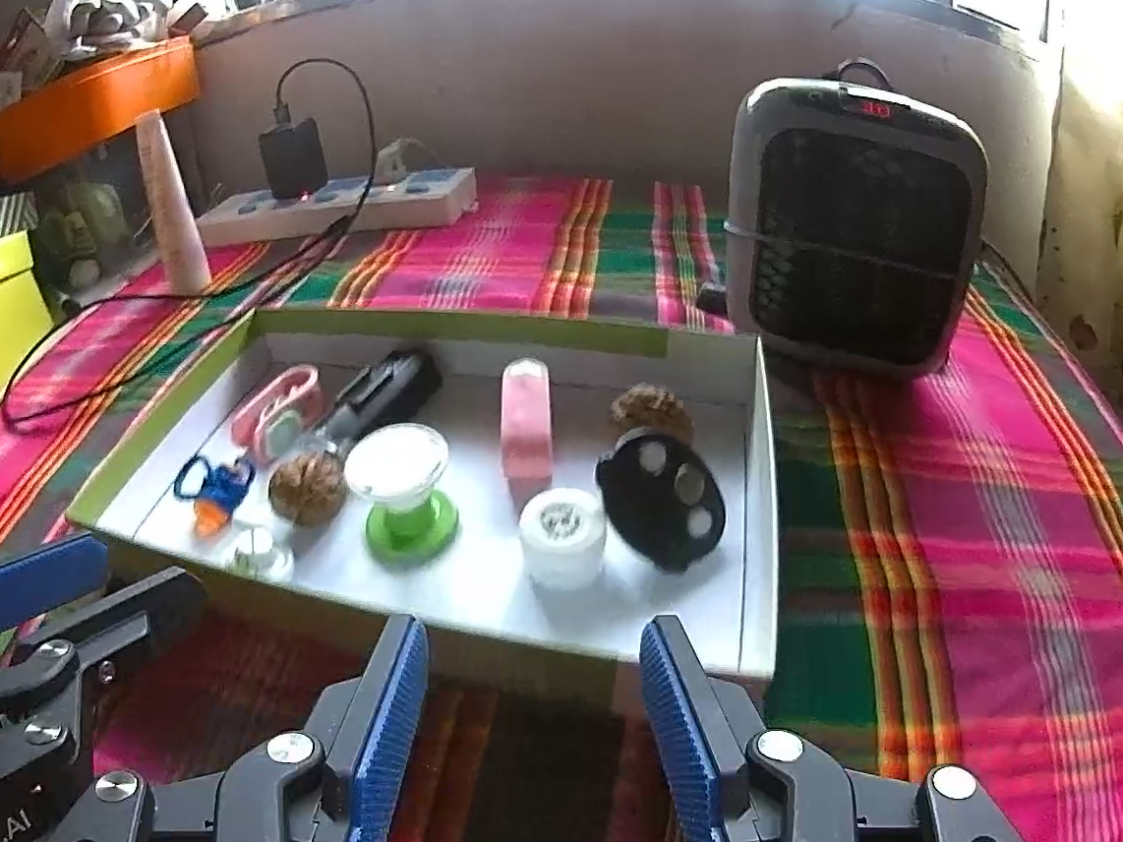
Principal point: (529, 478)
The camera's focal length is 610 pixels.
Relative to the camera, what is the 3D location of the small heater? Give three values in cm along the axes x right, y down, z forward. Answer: (13.5, -11.6, 20.1)
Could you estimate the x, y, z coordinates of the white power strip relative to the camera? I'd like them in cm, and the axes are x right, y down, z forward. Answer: (-7.0, -20.6, 40.9)
